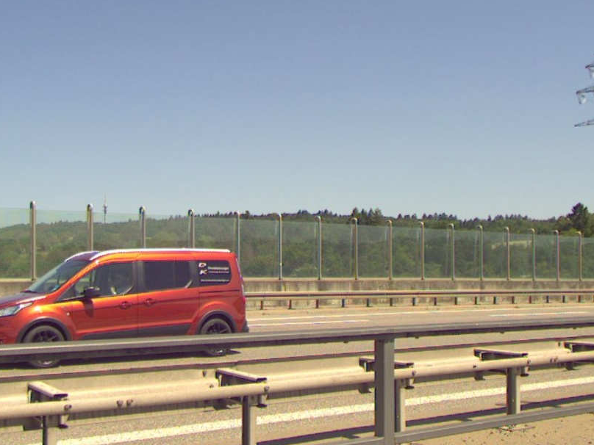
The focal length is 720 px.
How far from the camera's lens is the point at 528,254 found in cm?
3881

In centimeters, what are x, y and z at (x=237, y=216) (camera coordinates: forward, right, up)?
(2777, -234, 22)

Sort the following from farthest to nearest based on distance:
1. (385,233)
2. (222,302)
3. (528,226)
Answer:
(528,226) → (385,233) → (222,302)

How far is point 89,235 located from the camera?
23.9 m

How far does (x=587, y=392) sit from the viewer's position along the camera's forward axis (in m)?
8.00

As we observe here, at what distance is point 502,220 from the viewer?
3763 centimetres

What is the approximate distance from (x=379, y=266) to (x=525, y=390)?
24.0 m

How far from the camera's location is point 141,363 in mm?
10577

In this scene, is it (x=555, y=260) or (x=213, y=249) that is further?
(x=555, y=260)

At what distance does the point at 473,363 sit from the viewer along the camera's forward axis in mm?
5861

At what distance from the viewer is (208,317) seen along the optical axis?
1242 centimetres

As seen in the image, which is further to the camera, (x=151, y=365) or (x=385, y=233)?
(x=385, y=233)

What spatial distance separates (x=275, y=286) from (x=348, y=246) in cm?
1854

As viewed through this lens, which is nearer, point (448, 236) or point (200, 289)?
point (200, 289)

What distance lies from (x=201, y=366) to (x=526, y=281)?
102 feet

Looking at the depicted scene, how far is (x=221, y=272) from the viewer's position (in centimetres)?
1308

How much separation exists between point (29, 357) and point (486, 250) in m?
29.0

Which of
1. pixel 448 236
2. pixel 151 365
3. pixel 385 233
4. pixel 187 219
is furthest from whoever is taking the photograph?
pixel 448 236

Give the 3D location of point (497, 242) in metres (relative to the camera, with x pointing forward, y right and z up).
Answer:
(37.74, 9.82, -1.01)

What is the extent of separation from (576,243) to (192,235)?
78.5ft

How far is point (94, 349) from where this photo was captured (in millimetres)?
12282

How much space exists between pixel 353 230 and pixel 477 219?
8.04m

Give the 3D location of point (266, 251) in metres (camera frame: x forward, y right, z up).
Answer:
(13.37, -0.59, -0.51)
